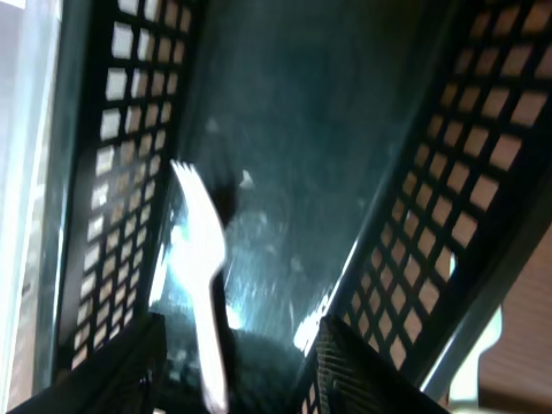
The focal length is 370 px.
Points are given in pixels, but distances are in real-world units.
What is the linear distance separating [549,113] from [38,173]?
13.4 cm

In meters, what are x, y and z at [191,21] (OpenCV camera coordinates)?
(-0.034, -0.075, 0.147)

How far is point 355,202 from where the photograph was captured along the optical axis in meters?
0.184

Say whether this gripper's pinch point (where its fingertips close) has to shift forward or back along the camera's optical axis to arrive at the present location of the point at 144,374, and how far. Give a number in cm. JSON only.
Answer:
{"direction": "back", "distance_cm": 2.8}

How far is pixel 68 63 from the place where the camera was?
0.085 meters

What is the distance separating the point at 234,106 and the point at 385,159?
74 millimetres

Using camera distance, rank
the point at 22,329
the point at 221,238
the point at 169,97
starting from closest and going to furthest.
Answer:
the point at 22,329 < the point at 169,97 < the point at 221,238

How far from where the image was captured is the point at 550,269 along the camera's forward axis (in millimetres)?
196

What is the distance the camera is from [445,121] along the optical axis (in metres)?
0.151

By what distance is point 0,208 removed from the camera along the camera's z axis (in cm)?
19.6

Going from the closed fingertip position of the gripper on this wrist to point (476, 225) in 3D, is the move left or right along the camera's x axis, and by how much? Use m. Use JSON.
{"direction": "right", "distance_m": 0.069}

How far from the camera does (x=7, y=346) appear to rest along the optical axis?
0.361 ft

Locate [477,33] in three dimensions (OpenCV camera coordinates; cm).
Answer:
(7.5, -6.5, 14.6)

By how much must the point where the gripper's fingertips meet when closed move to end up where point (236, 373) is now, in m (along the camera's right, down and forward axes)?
(-0.014, 0.064, 0.126)

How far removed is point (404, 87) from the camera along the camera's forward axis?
16.5 cm

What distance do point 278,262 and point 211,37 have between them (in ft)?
0.371

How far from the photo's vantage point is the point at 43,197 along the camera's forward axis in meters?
0.097

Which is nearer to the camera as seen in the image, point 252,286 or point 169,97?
point 169,97

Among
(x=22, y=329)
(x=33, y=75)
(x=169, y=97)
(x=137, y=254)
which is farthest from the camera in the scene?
(x=137, y=254)

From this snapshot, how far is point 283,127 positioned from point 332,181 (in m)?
0.035

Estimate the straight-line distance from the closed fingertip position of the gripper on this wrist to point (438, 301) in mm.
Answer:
67

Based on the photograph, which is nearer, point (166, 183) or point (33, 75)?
point (33, 75)

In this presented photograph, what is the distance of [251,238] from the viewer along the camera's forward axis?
0.631ft

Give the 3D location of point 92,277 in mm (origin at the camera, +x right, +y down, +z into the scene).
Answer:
(-67, 26, 130)

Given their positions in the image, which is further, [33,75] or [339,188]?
[339,188]

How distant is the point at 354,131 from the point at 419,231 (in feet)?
0.180

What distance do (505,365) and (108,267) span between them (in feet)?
0.703
